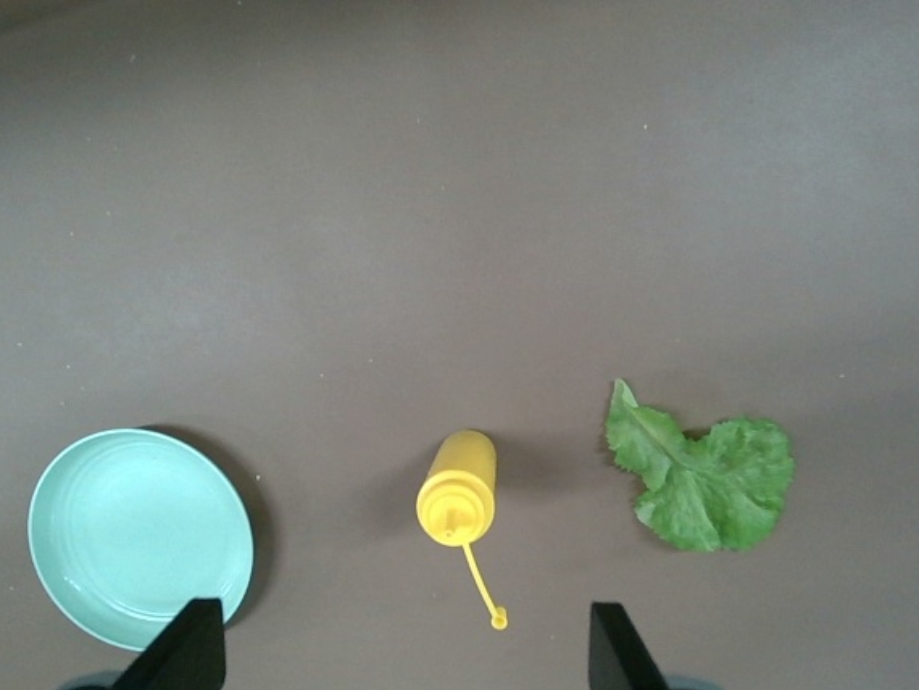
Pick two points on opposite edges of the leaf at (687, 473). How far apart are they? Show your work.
Actual span ~ 14.2 cm
Edges: (614, 454), (784, 500)
Span in pixels = sqrt((784 - 614)**2 + (500 - 454)**2) = 176 px
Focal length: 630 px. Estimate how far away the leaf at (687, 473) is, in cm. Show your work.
Depth = focal length * actual span / span in pixels = 630 * 14.2 / 176 = 50.8 cm
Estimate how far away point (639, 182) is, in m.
0.47
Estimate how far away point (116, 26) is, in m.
0.49
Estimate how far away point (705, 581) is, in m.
0.52
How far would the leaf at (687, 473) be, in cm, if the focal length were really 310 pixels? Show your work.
Depth = focal length * actual span / span in pixels = 310 * 14.2 / 176 = 25.0 cm
